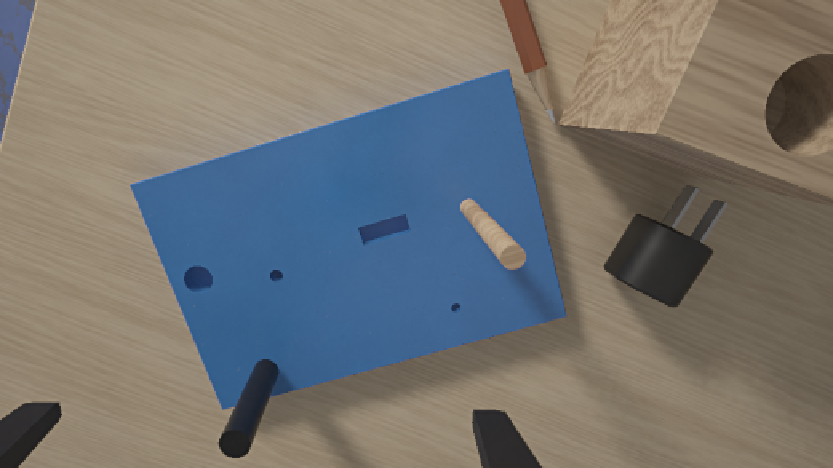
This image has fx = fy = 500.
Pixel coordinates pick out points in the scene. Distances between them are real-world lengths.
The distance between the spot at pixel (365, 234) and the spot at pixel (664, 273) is 11.4 cm.
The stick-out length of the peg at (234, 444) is 4.8 cm.
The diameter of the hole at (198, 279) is 1.2 cm.
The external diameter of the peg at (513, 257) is 0.7 cm.
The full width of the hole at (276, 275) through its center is 0.5 cm.
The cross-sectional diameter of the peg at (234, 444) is 1.1 cm.
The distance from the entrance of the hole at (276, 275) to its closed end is 0.4 cm.
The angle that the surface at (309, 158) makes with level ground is 0 degrees.
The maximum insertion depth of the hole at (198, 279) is 0.7 cm.
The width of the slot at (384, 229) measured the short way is 0.8 cm.
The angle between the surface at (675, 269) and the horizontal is 0 degrees.
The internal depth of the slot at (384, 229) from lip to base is 0.5 cm.
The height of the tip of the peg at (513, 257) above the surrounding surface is 6.7 cm.
